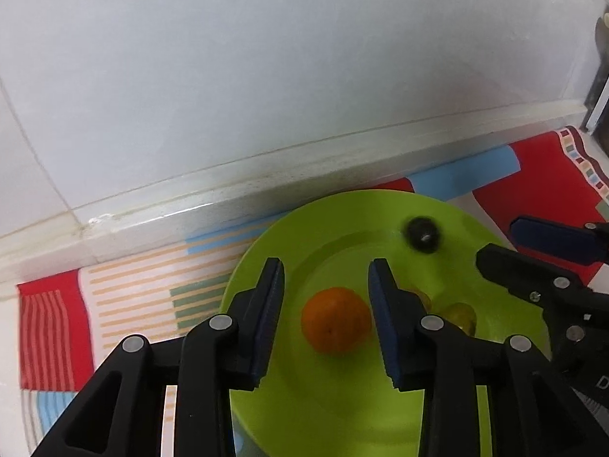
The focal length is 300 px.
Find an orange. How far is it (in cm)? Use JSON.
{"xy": [335, 320], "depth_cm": 15.0}
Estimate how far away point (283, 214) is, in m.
0.23
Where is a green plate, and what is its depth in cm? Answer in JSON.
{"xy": [329, 406], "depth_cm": 14.2}
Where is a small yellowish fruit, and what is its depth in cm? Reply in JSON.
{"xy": [461, 315], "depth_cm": 15.8}
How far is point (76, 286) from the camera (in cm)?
16.7
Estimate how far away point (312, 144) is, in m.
0.22
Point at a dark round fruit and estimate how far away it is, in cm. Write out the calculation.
Pixel: (421, 233)
Edge pixels: (413, 217), (431, 253)
Size in the image = sqrt((431 - 413)^2 + (253 - 217)^2) = 40 px
True size: about 3.1 cm
Depth = focal length * true size / size in the image = 300 * 3.1 / 40 = 23.2 cm
